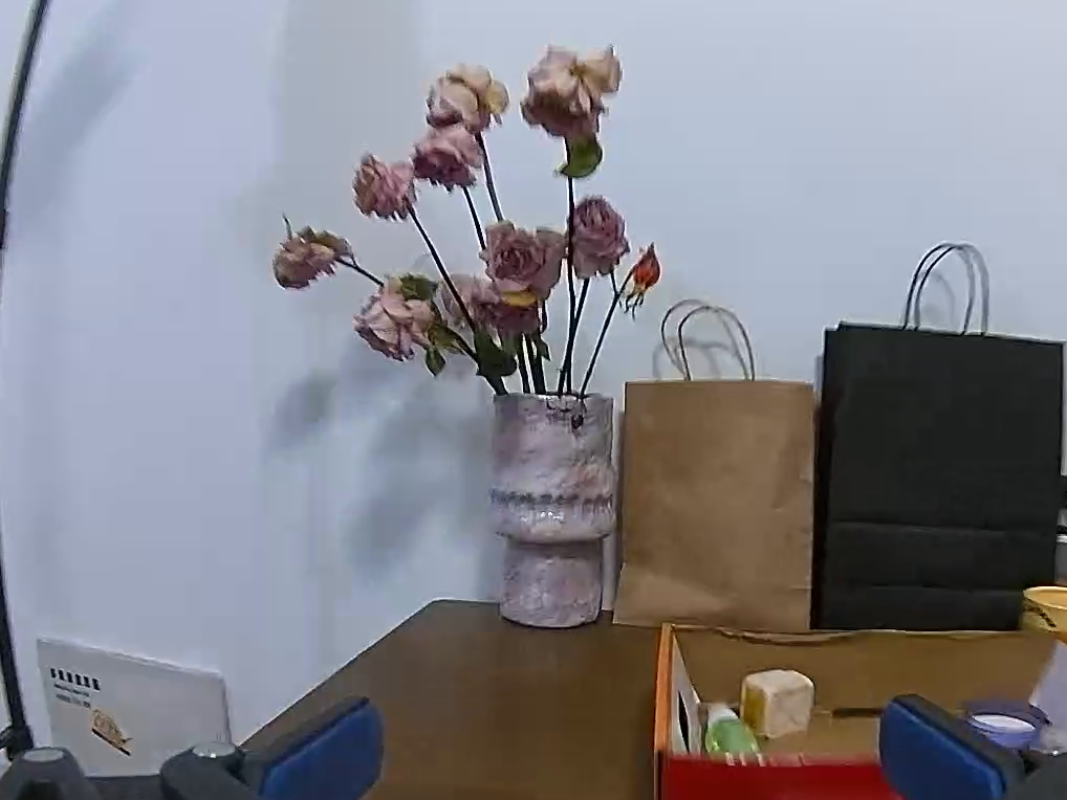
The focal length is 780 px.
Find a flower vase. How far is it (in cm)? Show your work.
Position in the image: (552, 447)
Edge pixels: (492, 510), (613, 510)
Apparent size = 613 - 492 = 121 px
Real size ≈ 12.6 cm
Depth = focal length · real size / apparent size = 780 · 12.6 / 121 = 81.2 cm
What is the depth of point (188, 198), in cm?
91.0
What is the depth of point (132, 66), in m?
0.892
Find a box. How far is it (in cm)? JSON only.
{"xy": [814, 787], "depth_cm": 35.9}
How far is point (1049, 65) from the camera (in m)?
0.765
